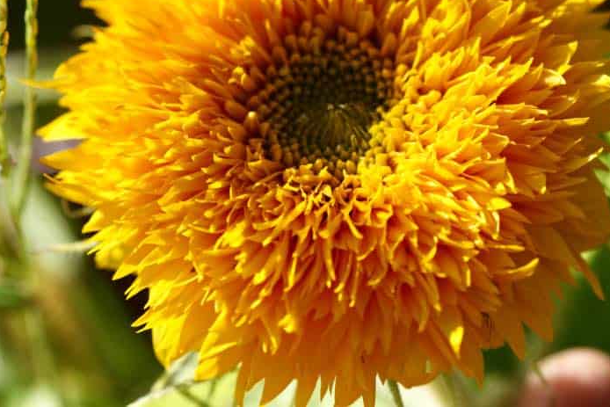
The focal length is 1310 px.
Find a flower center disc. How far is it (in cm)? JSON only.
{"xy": [324, 99], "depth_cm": 24.7}
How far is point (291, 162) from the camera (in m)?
0.235
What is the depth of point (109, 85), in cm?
22.4
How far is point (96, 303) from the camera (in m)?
0.346
